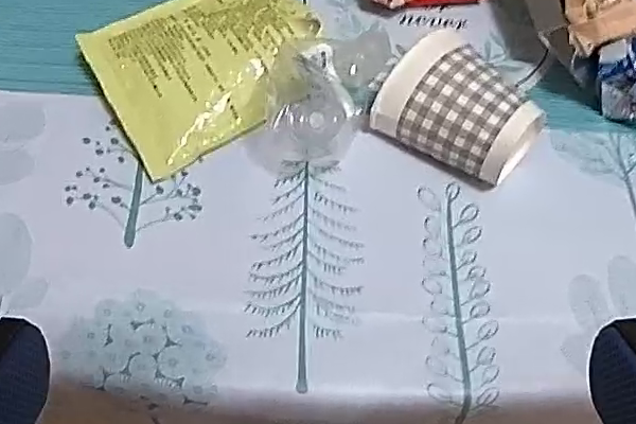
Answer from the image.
1. If the wrappers tows the checked paper cup behind it, which way is the pair heading in the image, left or right?
right
2. Which way should the checked paper cup slide to reach the nearer side edge of the photo, left or right?
right
3. To shove the wrappers toward the middle of the image, which side of it do you press on, left or right?
right
4. Viewing this photo on a small screen that starts at the top and scrolls down, which of the wrappers or the checked paper cup comes into view first?
the wrappers
